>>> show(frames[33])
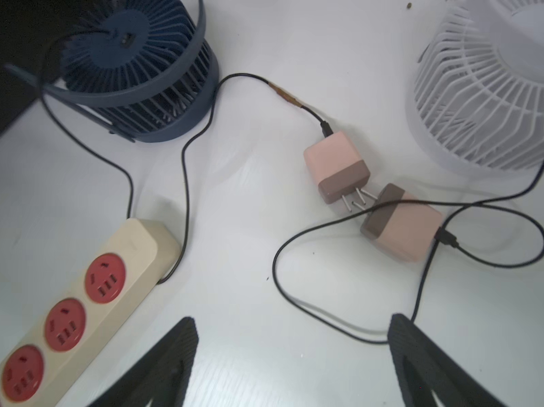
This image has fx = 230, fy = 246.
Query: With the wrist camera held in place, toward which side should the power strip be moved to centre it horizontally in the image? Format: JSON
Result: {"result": "right"}
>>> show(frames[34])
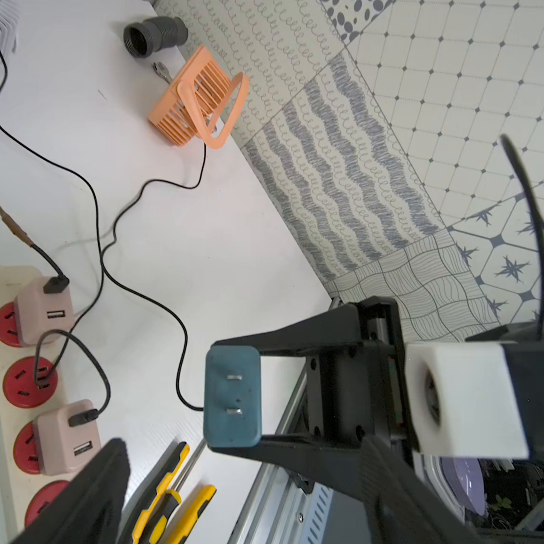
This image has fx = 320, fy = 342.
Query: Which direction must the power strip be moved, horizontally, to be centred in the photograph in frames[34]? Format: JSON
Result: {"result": "right"}
